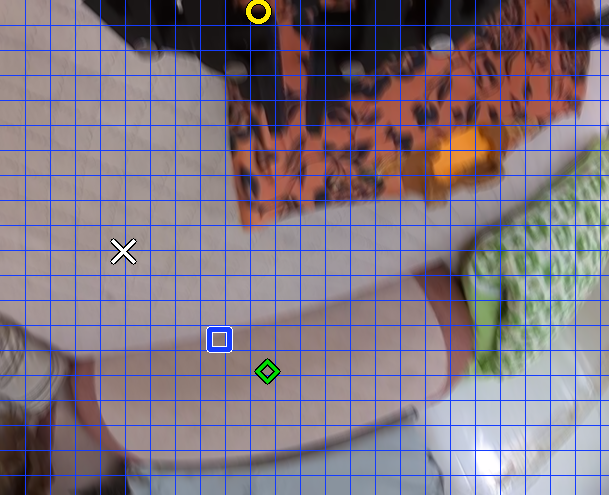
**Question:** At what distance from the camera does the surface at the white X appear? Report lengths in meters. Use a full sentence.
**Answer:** The picture puts the surface at the white X at a depth of 0.247 m.

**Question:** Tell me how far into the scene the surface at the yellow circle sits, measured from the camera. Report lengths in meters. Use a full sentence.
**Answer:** Relative to the camera, the surface at the yellow circle sits at a depth of 0.055 m.

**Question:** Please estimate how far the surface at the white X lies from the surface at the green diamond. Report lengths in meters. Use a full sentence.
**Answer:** In the real scene, the surface at the white X and the surface at the green diamond are separated by 0.284 m, point to point.

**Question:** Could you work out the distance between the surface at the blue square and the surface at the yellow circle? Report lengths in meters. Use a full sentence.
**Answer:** Taking depth into account, the surface at the blue square and the surface at the yellow circle are 0.461 m apart.

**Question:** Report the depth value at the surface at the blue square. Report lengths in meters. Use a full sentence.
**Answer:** The surface at the blue square sits 0.444 m from the camera.

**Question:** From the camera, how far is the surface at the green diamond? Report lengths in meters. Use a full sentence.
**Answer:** From the lens, the surface at the green diamond is about 0.423 m away.

